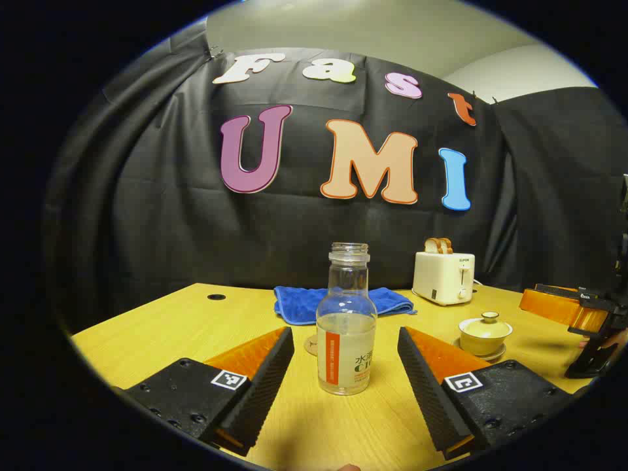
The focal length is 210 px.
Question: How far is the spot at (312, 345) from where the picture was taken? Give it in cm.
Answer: The spot at (312, 345) has a depth from the camera of 28.7 cm.

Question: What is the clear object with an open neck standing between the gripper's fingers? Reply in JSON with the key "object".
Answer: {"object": "bottle"}

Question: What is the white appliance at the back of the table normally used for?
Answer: It is used for toasting slices of bread.

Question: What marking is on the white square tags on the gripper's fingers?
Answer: Black-and-white marker patterns

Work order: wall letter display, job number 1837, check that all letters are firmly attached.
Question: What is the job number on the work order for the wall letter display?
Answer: The job number is 1837.

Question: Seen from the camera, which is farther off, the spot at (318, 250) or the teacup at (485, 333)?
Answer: Depth comparison of the spot at (318, 250) and the teacup at (485, 333): the farther is the spot at (318, 250).

